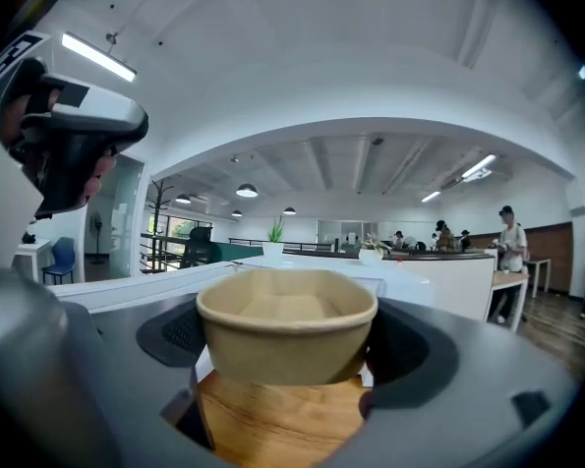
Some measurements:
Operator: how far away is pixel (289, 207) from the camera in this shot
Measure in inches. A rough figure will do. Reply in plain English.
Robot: Relative to the camera, pixel (289, 207) sits at a depth of 258 in.
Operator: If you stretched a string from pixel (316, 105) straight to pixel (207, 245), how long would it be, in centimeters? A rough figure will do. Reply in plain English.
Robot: Between pixel (316, 105) and pixel (207, 245), the distance is 175 cm.
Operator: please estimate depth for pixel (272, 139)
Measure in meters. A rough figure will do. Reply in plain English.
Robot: The distance from the camera to pixel (272, 139) is 1.44 m.
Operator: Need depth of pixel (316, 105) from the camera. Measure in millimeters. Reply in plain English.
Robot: Relative to the camera, pixel (316, 105) sits at a depth of 1179 mm.
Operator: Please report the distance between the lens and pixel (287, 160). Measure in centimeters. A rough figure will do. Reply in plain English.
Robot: The range from the camera to pixel (287, 160) is 451 cm.
